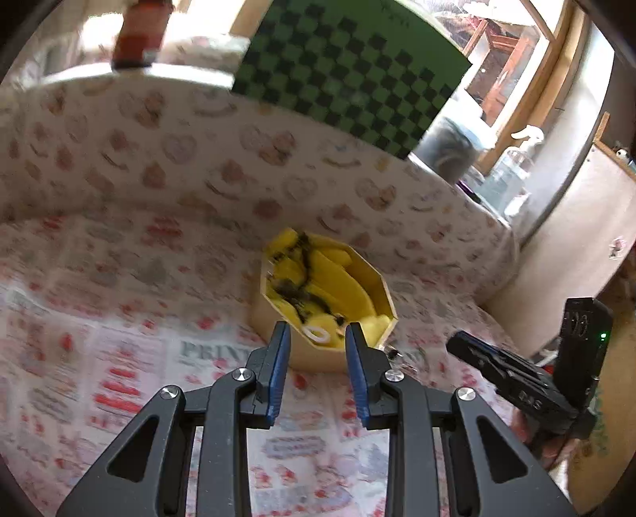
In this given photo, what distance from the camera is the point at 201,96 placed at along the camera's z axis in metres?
0.155

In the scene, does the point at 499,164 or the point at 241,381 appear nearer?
the point at 241,381

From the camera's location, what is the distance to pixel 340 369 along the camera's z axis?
18.4 cm

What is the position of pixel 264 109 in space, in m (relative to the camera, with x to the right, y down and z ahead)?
(-0.045, -0.137, 0.178)

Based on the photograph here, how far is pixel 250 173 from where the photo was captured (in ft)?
0.736

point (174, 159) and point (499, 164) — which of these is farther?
point (499, 164)

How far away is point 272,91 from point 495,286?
1.825 feet

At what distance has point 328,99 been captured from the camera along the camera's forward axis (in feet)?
0.529

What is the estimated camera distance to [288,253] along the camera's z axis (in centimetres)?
19.7

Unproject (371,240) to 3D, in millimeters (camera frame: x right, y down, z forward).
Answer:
(76, -34, 325)

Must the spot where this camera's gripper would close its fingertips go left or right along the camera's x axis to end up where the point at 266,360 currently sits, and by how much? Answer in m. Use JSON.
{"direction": "left", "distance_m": 0.018}

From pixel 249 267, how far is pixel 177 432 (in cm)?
18.6

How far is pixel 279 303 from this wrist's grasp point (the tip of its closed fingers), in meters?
0.048

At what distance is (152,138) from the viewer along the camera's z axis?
169mm

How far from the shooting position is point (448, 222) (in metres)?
0.320

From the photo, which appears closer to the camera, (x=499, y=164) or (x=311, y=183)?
(x=311, y=183)

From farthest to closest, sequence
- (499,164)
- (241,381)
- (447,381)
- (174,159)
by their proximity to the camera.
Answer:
(499,164), (447,381), (174,159), (241,381)

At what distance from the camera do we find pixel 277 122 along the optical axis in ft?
0.624

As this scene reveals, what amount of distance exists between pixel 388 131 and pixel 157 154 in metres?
0.220

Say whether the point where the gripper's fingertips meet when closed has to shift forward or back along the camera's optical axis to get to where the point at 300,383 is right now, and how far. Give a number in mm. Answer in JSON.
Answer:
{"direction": "forward", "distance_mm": 37}

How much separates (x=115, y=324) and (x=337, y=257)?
0.206 meters

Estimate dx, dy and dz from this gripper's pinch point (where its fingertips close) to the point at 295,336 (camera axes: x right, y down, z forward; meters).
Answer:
(-0.013, 0.011, 0.025)

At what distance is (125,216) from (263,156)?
15.6cm

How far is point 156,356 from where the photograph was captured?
129 millimetres

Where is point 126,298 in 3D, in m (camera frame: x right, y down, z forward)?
(-0.148, 0.025, 0.148)

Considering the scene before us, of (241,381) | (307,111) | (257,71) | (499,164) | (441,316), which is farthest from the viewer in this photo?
(499,164)

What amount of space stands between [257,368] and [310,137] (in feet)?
0.664
